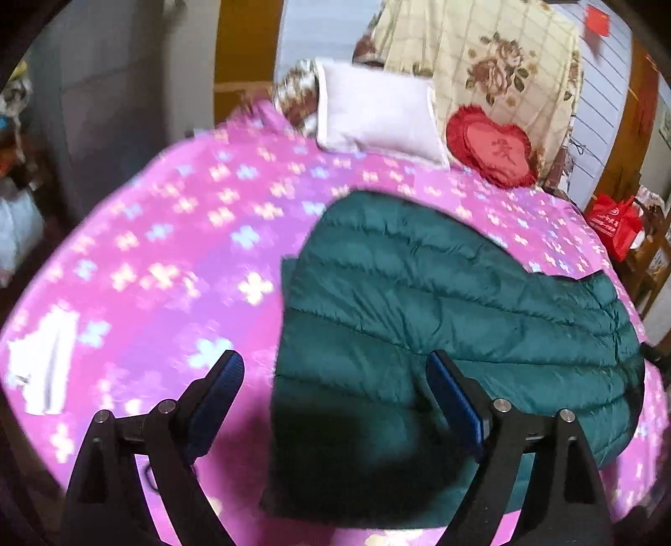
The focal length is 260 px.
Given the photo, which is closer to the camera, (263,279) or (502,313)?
(502,313)

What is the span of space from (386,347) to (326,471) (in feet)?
0.26

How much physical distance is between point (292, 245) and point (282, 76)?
1042 mm

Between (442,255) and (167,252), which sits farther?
(167,252)

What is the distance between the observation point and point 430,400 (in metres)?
0.12

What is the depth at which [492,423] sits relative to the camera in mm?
61

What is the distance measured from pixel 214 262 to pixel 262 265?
0.06 metres

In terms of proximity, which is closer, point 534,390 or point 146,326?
point 534,390

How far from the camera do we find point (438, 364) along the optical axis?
9.9 centimetres

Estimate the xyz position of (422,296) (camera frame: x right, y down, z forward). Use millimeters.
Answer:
(58, 10, 168)

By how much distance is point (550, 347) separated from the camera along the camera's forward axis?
142 millimetres

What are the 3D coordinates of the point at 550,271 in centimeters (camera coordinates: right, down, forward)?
(43.8, -2.1, 39.1)

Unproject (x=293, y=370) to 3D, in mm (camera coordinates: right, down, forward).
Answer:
(-23, 47, 131)

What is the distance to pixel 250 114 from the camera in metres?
0.66

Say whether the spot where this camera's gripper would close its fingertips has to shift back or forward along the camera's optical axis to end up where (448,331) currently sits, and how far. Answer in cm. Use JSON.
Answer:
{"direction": "forward", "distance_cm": 2.3}

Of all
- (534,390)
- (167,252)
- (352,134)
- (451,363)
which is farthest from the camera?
(352,134)

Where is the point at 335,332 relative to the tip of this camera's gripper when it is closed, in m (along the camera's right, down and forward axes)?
(0.000, -0.006, 0.016)

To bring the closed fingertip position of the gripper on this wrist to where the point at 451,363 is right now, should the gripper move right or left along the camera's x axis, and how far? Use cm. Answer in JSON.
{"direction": "right", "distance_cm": 4.8}

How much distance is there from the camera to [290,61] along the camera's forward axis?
0.82m

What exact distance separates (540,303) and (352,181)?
0.41 meters

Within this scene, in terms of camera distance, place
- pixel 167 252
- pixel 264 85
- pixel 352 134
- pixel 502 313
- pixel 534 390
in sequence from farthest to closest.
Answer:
pixel 264 85 > pixel 352 134 > pixel 167 252 > pixel 502 313 > pixel 534 390

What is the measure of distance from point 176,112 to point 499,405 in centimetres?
169.2

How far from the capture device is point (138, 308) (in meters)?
0.23

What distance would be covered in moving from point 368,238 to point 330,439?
0.14 m

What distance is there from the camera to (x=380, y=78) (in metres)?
0.62

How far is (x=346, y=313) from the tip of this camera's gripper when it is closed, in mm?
31

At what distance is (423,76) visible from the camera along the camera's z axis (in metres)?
0.67
